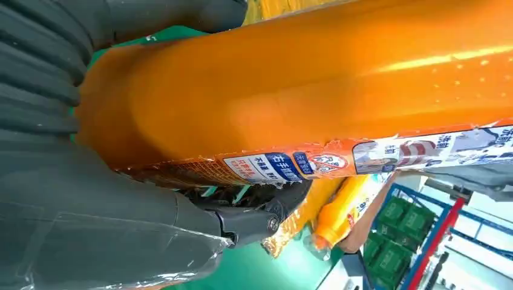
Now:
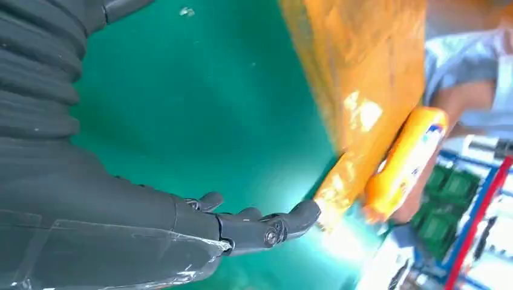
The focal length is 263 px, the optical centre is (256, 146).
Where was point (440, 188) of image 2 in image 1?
[399, 221]
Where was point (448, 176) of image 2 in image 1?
[407, 211]
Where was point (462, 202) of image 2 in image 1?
[418, 236]
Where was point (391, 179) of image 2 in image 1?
[339, 209]
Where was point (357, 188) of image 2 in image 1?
[308, 215]
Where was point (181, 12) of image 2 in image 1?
[147, 42]
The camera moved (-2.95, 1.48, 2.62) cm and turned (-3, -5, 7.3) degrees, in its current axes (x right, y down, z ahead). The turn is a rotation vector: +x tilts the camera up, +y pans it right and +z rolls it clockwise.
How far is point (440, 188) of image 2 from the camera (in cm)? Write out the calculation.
Match in image 1: (399, 221)
Lens distortion: small
With the camera's turn undone = (399, 221) rotated by (3, 5, -7.3) degrees = (436, 189)
Disparity in x = 436 − 440 = -4 px, too small to triangulate
Depth by eye ≈ 283.3 cm
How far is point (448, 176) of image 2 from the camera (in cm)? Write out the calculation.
Match in image 1: (407, 211)
Lens distortion: small
With the camera's turn undone = (407, 211) rotated by (3, 5, -7.3) degrees = (444, 178)
Disparity in x = 444 − 448 = -4 px, too small to triangulate
Depth by eye ≈ 285.6 cm
